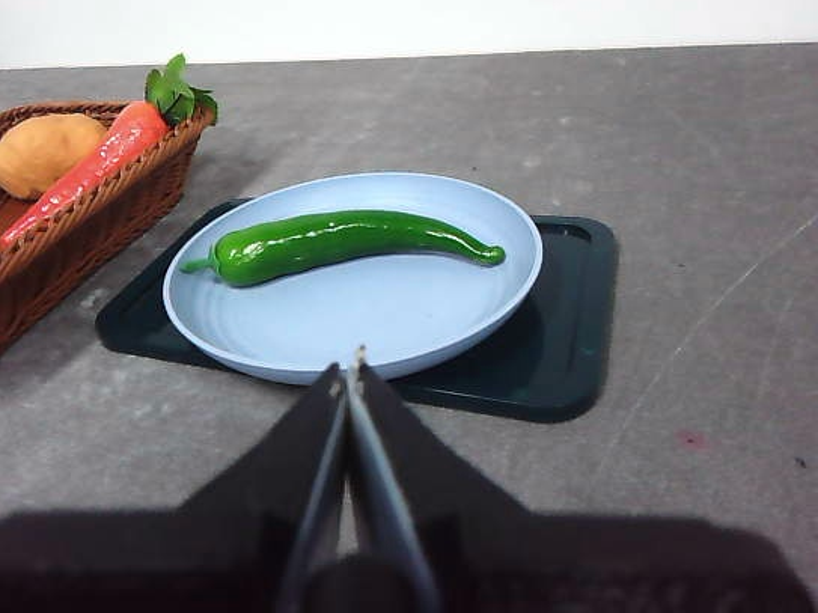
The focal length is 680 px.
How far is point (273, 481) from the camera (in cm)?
8.5
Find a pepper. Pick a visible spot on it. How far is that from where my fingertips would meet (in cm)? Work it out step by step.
Where the fingertips would meet: pixel (353, 412), depth ≈ 12.3 cm
Pepper: pixel (336, 241), depth ≈ 38.1 cm
Forward = object depth - fingertip depth = 38.1 - 12.3 = 25.8 cm
Right of the fingertips ≈ -0.7 cm
Down from the fingertips ≈ -3.4 cm
Straight-line distance = √(forward² + right² + down²) = √(25.8² + (-0.7)² + (-3.4)²) = 26.0 cm
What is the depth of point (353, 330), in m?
0.339
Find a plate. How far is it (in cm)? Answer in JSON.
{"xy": [442, 304], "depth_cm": 34.6}
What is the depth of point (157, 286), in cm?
40.4
